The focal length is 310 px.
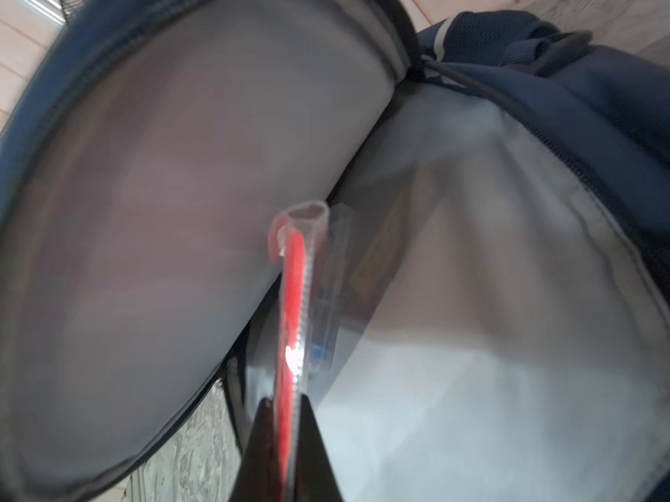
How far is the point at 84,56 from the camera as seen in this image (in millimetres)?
57

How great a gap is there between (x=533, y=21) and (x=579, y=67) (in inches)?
2.68

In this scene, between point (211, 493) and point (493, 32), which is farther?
point (211, 493)

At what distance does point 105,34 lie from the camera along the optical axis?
0.059m

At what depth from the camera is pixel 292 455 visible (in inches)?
2.83

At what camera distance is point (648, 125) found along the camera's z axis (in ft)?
0.456

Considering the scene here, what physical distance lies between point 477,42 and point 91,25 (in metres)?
0.243

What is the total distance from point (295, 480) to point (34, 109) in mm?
94

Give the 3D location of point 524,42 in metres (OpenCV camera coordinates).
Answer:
(0.108, -0.115, 0.198)

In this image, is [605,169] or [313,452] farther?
[605,169]

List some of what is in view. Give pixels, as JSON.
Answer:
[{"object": "red clear-sleeved packet", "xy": [293, 301]}]

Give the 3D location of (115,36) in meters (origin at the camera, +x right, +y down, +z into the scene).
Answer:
(-0.052, -0.048, 0.063)

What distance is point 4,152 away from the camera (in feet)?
0.179

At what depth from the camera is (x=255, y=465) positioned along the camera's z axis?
6.7cm

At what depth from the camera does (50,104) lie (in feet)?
0.184

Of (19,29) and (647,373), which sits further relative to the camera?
(19,29)

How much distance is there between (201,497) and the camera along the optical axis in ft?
1.295

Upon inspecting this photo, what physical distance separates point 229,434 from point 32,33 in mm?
756
